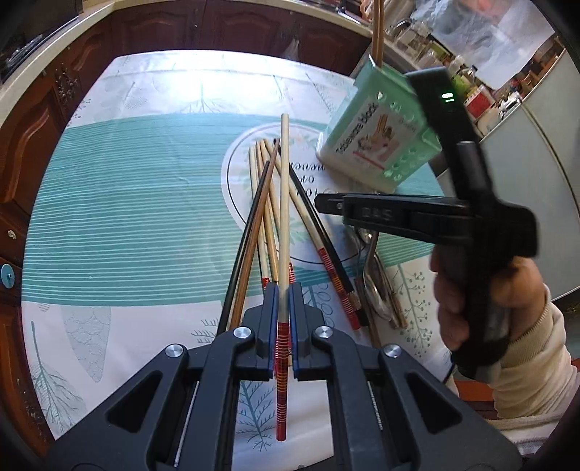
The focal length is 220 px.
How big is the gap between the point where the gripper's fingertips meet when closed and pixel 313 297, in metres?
0.078

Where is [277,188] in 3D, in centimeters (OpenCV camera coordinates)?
(-0.8, -4.2, 23.4)

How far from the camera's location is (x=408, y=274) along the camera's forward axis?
24.8 cm

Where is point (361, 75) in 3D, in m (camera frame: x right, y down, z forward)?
(0.081, -0.162, 0.185)

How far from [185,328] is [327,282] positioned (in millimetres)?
136

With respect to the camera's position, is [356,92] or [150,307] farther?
[356,92]

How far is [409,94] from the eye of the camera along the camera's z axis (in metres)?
0.161

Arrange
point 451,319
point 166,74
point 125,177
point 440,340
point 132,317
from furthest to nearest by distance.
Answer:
point 166,74
point 440,340
point 125,177
point 132,317
point 451,319

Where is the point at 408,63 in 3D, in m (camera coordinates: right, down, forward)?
(0.460, -0.610, 0.558)

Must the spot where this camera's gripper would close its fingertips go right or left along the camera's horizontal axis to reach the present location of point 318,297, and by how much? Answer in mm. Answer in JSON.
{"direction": "right", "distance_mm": 31}

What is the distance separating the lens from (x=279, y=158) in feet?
0.826

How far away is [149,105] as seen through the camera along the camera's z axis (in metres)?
0.226

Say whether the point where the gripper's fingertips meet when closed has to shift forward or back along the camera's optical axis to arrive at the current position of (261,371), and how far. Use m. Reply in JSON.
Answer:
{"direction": "back", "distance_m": 0.066}

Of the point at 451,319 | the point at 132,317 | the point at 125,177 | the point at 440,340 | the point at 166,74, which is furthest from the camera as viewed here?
the point at 166,74

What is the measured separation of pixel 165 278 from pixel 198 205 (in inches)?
2.96

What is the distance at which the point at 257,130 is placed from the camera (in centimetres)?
26.2

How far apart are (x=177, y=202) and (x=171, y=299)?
0.090 m

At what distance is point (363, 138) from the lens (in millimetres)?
222

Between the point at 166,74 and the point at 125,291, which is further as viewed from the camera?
the point at 166,74

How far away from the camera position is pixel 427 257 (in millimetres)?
274

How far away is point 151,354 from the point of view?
0.132 m

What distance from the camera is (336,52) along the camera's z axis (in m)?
0.764

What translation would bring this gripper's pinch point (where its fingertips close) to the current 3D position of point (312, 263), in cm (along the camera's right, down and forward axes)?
(2.7, 0.0, 8.1)

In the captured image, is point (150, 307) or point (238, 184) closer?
point (150, 307)

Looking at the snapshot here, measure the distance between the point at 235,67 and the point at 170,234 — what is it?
32.7 cm

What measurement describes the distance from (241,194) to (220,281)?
0.089 metres

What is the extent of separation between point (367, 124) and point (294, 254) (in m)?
0.155
